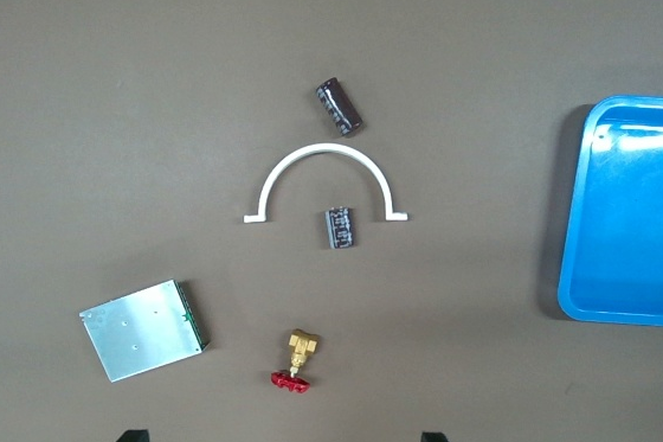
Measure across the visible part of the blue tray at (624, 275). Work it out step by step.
Real size ≈ 26.6 cm
Edge pixels: (623, 96), (623, 322)
Size in the image = 322 − 96 = 226 px
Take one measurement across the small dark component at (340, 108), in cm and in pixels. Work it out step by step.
Real size ≈ 6.3 cm
Edge pixels: (324, 83), (354, 130)
Size in the image = √((354 − 324)² + (130 − 83)²) = 56 px
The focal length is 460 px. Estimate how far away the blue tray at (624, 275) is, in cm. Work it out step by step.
Distance from the camera = focal length × real size / size in the image = 460 × 26.6 / 226 = 54.1 cm
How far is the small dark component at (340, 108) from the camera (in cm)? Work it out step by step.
Distance from the camera = focal length × real size / size in the image = 460 × 6.3 / 56 = 51.8 cm
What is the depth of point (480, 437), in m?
0.628
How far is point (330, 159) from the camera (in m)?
0.567
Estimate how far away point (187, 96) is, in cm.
55.7
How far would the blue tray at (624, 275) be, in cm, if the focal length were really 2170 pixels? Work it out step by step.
Distance from the camera = focal length × real size / size in the image = 2170 × 26.6 / 226 = 255.4 cm
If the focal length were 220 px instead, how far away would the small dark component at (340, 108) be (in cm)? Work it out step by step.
Distance from the camera = focal length × real size / size in the image = 220 × 6.3 / 56 = 24.8 cm
